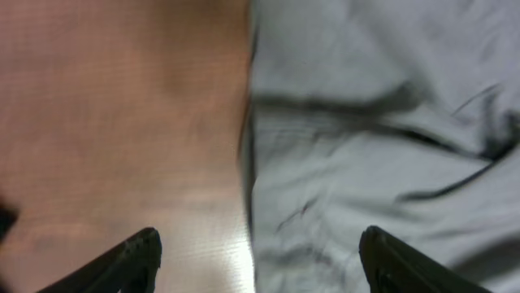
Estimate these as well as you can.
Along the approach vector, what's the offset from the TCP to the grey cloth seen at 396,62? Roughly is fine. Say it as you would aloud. Eight inches
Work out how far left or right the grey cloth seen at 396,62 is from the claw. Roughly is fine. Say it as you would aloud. Right by five inches
